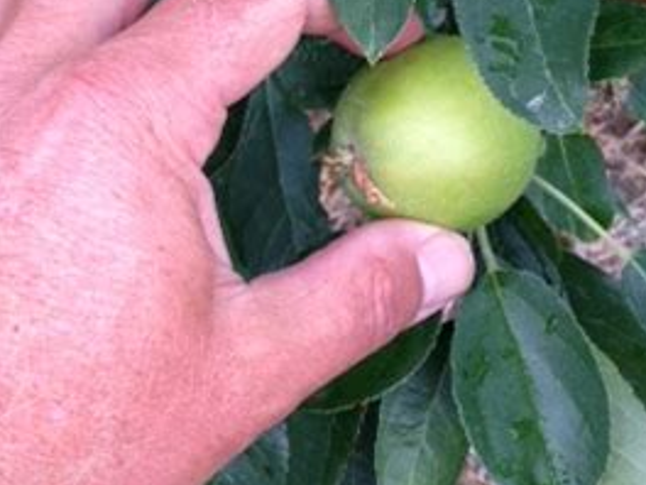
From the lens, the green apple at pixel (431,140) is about 0.539 m away.
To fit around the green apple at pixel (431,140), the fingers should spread 0.050 m.
